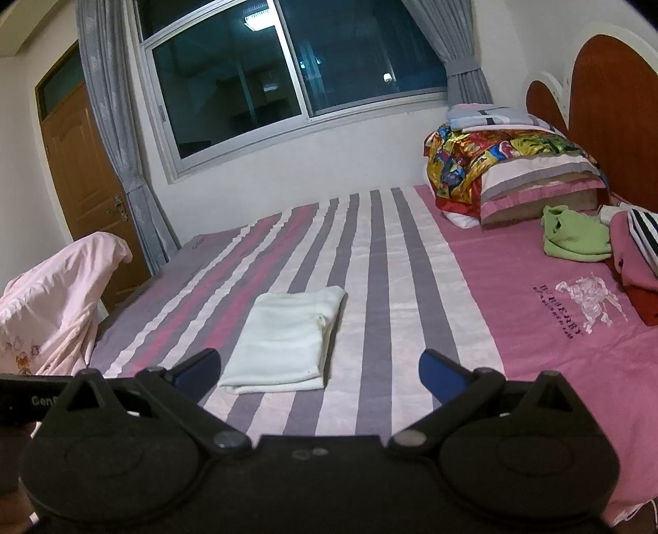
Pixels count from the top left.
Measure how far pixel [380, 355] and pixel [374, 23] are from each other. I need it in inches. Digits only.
63.8
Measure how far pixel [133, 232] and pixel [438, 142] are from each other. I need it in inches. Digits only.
71.7
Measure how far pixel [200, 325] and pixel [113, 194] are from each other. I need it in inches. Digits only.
60.4
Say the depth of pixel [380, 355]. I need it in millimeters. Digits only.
476
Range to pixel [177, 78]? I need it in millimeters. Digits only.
1356
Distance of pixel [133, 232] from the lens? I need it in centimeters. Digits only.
169.3
